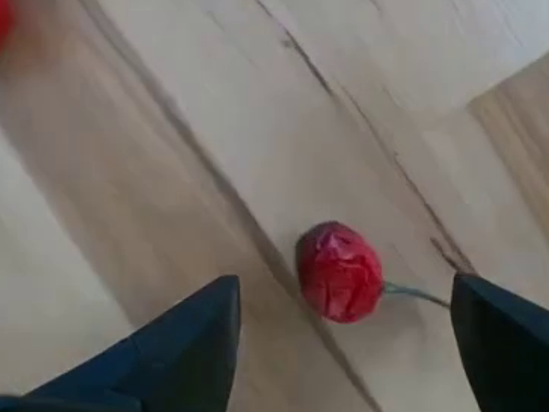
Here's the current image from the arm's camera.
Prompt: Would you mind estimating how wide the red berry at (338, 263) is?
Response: About 1.8 cm

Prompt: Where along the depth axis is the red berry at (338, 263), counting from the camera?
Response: About 10.5 cm

